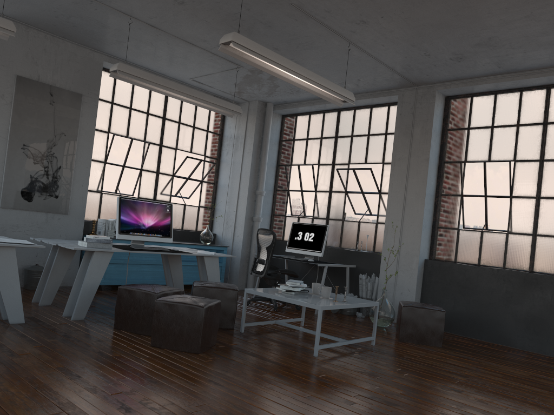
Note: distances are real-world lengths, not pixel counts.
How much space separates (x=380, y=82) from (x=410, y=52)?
1.17 meters

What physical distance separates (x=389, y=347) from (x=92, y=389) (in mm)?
3083

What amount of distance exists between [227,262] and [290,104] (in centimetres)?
293

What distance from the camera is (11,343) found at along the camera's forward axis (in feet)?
11.8

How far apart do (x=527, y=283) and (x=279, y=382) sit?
3.69 meters

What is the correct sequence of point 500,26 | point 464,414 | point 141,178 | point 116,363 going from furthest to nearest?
point 141,178, point 500,26, point 116,363, point 464,414

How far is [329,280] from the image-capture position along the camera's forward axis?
24.6 ft

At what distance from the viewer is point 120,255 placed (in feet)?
21.8

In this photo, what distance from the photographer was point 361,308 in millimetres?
6795

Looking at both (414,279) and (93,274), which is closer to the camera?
(93,274)

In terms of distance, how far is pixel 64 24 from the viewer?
5.77 m

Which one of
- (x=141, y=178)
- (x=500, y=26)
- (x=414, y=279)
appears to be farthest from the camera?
(x=141, y=178)

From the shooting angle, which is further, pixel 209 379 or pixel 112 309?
pixel 112 309

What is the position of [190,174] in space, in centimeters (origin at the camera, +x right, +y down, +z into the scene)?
(-149, -80, 823)

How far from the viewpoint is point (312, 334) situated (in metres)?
5.11

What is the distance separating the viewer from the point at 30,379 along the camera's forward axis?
289 centimetres

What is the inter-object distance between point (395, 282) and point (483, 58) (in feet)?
9.88

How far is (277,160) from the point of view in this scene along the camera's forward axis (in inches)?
341

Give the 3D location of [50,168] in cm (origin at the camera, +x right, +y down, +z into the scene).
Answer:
(-295, -69, 626)

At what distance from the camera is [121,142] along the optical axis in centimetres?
720

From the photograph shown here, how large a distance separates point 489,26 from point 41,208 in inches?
221

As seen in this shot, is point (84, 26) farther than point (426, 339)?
Yes

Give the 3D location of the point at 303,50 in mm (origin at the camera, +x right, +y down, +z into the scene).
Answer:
(323, -2055, 5778)
